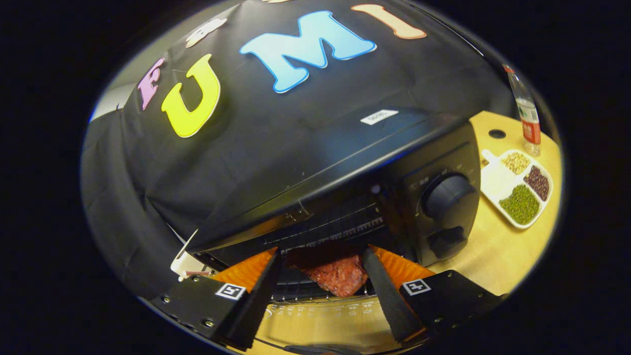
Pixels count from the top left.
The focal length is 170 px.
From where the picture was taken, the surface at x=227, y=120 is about forty-one centimetres away.
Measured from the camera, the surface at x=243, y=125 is forty-one centimetres away.
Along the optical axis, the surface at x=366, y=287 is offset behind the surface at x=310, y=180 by two centimetres.
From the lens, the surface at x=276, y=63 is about thirty-four centimetres away.
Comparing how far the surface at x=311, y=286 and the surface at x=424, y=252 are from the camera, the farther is the surface at x=311, y=286.
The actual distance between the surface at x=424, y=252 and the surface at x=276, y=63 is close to fifty-four centimetres.
